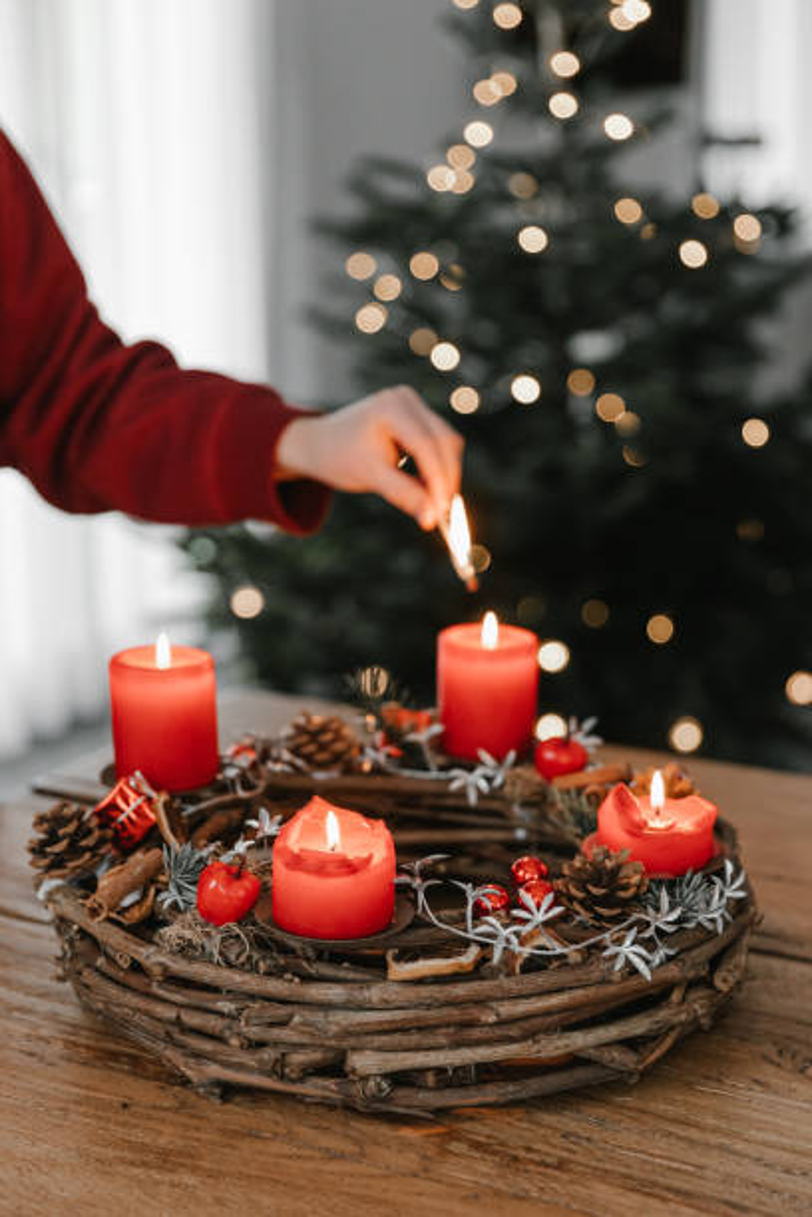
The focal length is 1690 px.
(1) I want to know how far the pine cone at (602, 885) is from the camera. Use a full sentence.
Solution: The depth of the pine cone at (602, 885) is 34.6 inches.
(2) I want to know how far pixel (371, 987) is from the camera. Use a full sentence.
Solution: The depth of pixel (371, 987) is 33.0 inches.
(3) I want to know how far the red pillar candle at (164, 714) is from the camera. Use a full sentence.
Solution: The depth of the red pillar candle at (164, 714) is 39.9 inches.
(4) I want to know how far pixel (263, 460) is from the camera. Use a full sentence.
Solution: The depth of pixel (263, 460) is 44.1 inches.
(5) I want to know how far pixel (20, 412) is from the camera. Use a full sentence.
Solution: The depth of pixel (20, 412) is 47.7 inches.
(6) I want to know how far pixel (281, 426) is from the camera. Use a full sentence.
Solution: The depth of pixel (281, 426) is 44.0 inches.
